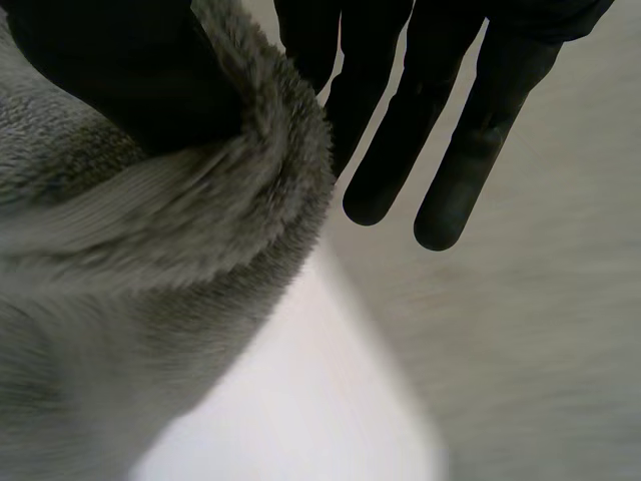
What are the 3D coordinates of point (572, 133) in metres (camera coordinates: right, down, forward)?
(0.332, -0.135, 0.509)

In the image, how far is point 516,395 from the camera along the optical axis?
22.71 inches

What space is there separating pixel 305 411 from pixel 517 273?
346mm

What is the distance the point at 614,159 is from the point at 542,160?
0.082 m

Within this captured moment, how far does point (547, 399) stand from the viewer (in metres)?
0.563

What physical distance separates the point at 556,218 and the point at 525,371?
0.224 meters

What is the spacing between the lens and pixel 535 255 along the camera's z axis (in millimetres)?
543

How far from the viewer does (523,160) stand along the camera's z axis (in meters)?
0.532

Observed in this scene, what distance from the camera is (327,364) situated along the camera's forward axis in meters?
0.576

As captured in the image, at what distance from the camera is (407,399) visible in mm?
637

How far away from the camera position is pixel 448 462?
62.9 cm

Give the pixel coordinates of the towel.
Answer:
(151, 302)

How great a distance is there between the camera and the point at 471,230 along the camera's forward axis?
1.857 feet

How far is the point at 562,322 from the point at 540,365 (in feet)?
0.233

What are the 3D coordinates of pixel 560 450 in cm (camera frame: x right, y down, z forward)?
(35.4, 31.0, 56.8)
